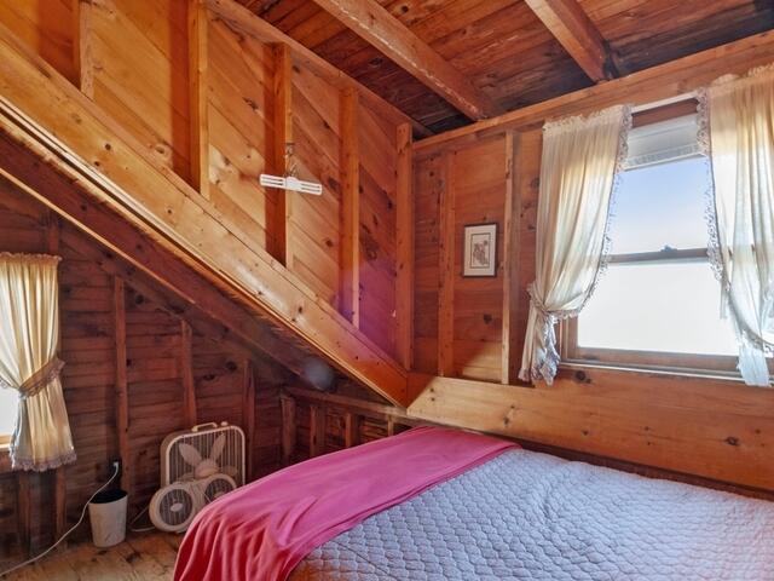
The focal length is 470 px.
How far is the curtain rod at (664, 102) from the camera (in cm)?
204.5
